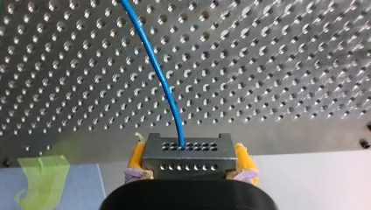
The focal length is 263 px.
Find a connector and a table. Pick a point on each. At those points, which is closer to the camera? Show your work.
Connector: pixel (188, 151), depth ≈ 12.0 cm
Table: pixel (284, 65), depth ≈ 28.6 cm
Compare the depths: 12.0 < 28.6
Closer: connector
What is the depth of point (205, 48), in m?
0.273
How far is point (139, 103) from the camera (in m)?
0.321
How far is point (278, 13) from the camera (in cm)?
25.0
